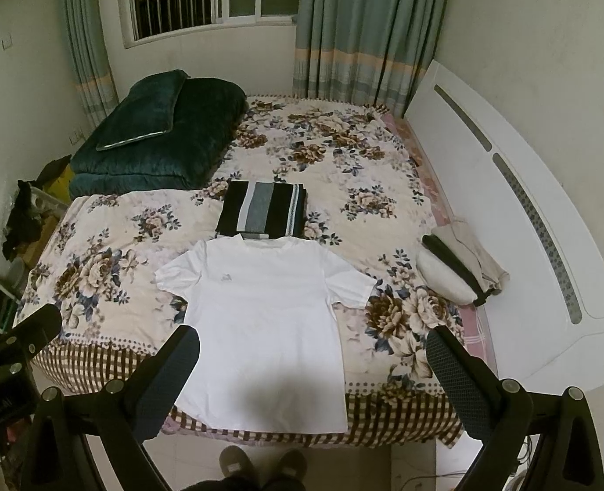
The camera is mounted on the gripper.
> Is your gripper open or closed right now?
My gripper looks open, with its dark jaws spread wide apart.
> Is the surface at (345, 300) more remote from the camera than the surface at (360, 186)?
no
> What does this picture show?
It shows a bedroom where a white short-sleeved shirt is spread out on a flower-patterned bed, with dark gripper parts in the foreground.
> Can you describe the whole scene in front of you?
I'm looking at a bed with a floral cover, with a white T-shirt laid flat on it and a folded striped item just beyond the shirt. Dark green bedding is piled at the far left, some light and black fabric lies on the right by a white headboard, and a window with curtains is at the back. Someone's feet are visible at the bottom, between dark gripper parts.
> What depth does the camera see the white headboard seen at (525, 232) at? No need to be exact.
approximately 65 cm
